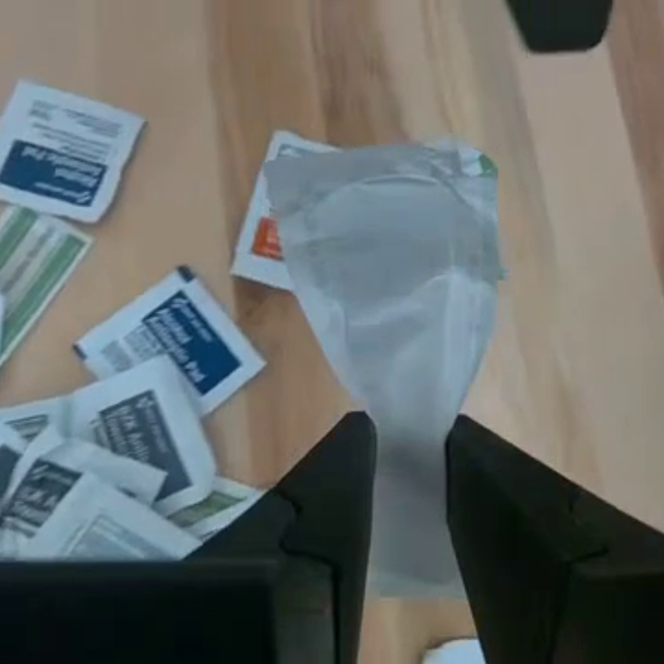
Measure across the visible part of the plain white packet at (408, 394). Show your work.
Real span ≈ 8.1 cm
Edges: (377, 148), (434, 597)
Span in pixels = √((434 - 377)² + (597 - 148)²) = 453 px
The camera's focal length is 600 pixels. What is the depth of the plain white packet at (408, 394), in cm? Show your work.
Distance = focal length · real span / span in pixels = 600 · 8.1 / 453 = 10.7 cm
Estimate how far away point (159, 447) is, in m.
0.209
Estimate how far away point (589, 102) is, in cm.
26.0
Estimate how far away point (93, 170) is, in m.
0.229
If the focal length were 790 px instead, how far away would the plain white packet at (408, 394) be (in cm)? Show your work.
Distance = focal length · real span / span in pixels = 790 · 8.1 / 453 = 14.1 cm
